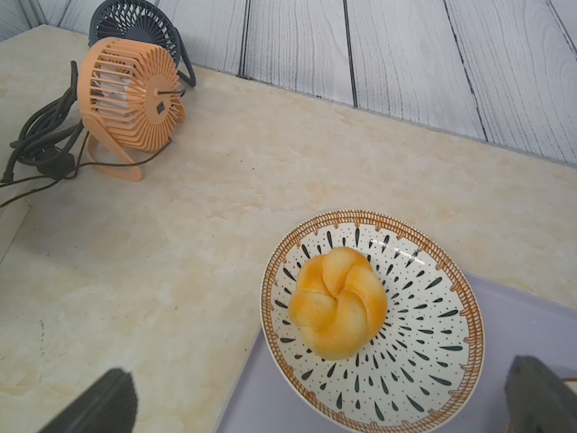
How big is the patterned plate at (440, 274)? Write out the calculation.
Physical size ≈ 18.5 cm
Edge pixels: (312, 406), (430, 241)
Apparent size = √((430 - 312)² + (406 - 241)²) = 203 px
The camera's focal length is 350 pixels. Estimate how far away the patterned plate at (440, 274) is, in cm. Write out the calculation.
Distance from the camera = focal length × physical size / apparent size = 350 × 18.5 / 203 = 31.9 cm
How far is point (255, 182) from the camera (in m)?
0.45
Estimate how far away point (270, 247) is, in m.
0.39
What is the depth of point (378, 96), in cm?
59.1
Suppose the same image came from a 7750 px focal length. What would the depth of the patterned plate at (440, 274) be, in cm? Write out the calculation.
Distance from the camera = focal length × physical size / apparent size = 7750 × 18.5 / 203 = 706.3 cm
